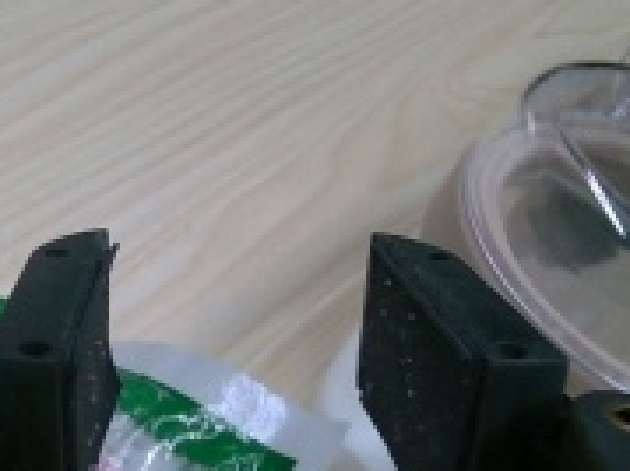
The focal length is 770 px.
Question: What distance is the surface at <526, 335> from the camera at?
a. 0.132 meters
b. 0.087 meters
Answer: b. 0.087 meters

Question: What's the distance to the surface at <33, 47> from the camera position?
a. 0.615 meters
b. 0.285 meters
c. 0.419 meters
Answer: b. 0.285 meters

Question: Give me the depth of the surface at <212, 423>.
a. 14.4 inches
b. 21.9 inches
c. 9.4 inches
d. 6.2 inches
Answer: d. 6.2 inches

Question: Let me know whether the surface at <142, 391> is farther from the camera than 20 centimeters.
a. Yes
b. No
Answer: b. No

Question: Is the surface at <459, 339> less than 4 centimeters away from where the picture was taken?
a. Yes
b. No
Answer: b. No

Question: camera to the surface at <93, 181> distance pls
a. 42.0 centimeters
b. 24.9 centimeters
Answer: b. 24.9 centimeters

